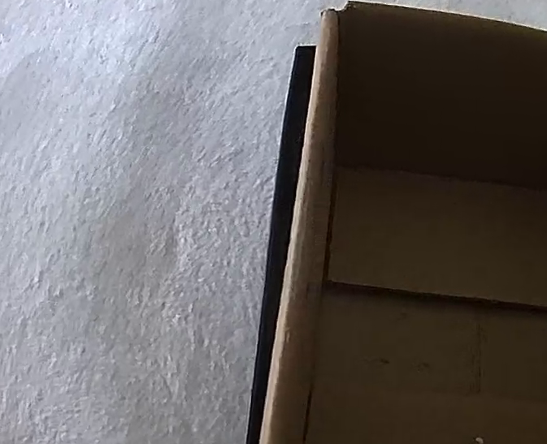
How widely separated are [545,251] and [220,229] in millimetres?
154

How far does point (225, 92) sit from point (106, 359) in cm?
17.6

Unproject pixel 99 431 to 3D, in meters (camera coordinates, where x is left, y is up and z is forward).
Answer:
(0.074, -0.087, 0.238)

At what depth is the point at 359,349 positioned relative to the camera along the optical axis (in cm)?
24.3

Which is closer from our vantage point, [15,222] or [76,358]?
[76,358]

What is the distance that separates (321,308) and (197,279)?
6.1 cm

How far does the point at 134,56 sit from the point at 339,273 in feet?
0.738

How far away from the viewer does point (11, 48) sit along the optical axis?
43.2cm

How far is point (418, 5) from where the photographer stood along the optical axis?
0.413 m

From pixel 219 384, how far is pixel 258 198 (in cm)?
9.9

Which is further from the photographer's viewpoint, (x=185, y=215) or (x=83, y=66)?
(x=83, y=66)

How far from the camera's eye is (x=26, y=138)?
14.05 inches

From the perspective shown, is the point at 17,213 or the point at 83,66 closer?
the point at 17,213

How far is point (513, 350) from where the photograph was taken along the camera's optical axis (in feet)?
0.774

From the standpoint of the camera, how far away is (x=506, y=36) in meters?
0.209

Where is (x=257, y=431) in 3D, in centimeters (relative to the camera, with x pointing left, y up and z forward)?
(0.6, -8.1, 22.7)

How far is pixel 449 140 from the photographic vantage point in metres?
0.262

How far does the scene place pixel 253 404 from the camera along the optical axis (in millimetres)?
234

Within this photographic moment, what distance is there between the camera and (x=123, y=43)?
15.99 inches

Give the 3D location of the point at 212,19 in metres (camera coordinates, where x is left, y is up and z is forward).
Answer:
(0.042, 0.145, 0.415)

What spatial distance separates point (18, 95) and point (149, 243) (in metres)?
0.182

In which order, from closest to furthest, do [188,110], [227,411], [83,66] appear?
1. [227,411]
2. [188,110]
3. [83,66]

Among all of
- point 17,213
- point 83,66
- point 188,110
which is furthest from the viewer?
point 83,66
